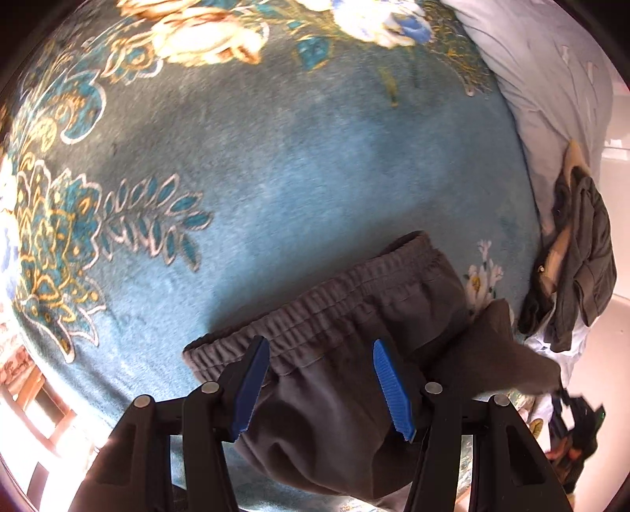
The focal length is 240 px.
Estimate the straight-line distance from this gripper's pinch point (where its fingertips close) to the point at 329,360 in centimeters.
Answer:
4.7

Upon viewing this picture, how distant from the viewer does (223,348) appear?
0.503 feet

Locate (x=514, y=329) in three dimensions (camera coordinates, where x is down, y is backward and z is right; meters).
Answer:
(0.088, -0.309, 0.334)

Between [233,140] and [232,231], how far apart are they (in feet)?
0.228

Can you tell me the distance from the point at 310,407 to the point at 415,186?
0.208m

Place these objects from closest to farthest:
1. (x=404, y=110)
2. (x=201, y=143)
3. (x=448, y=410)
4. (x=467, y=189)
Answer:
(x=448, y=410) < (x=201, y=143) < (x=404, y=110) < (x=467, y=189)

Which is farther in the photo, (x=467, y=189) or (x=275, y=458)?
(x=467, y=189)

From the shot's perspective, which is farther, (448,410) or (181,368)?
(181,368)

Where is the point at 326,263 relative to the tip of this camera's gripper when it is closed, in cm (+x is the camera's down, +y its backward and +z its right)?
(-4.7, -6.0, 0.5)

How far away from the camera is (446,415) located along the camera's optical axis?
0.197 ft

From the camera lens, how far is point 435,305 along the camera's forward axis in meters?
0.191

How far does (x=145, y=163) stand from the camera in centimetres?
13.2

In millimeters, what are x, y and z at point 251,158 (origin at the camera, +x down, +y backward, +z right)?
(-87, -157, -50)

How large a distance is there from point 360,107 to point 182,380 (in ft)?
0.914

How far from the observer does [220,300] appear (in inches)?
6.71

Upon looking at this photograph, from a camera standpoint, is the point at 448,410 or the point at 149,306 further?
the point at 149,306

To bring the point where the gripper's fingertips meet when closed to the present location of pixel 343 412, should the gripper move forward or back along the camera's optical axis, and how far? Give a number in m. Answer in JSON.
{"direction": "forward", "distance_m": 0.032}

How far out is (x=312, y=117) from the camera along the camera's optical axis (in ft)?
0.523

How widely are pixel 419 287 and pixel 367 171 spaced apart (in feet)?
0.339

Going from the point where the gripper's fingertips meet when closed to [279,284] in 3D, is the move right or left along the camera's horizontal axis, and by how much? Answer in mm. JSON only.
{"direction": "left", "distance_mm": 30}

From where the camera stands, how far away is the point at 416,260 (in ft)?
0.610

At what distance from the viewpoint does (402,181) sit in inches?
7.55

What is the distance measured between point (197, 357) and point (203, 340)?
1.6cm

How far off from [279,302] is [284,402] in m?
0.081

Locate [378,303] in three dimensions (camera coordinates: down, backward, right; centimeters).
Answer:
(1.9, -18.6, 4.6)

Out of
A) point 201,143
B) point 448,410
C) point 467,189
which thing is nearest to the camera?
point 448,410

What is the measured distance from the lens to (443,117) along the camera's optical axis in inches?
7.49
